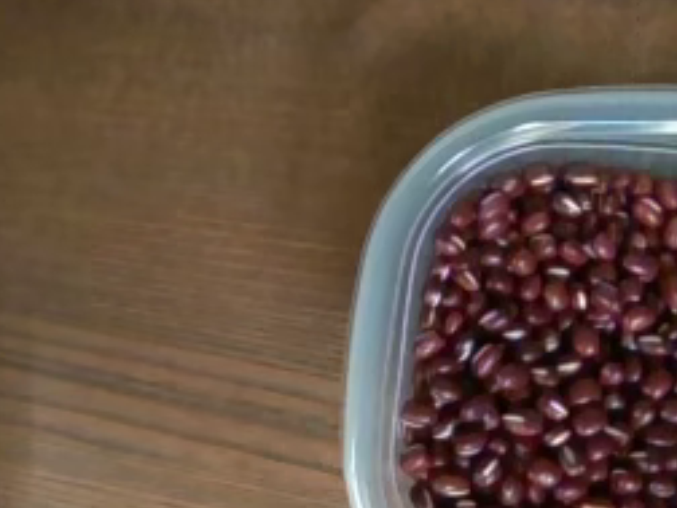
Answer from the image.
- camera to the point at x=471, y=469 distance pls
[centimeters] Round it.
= 20
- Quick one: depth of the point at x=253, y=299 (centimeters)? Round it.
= 26
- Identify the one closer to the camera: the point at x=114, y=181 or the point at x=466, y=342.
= point at x=466, y=342
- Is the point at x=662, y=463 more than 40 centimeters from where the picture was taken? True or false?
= False.
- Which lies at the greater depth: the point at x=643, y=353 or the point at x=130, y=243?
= point at x=130, y=243
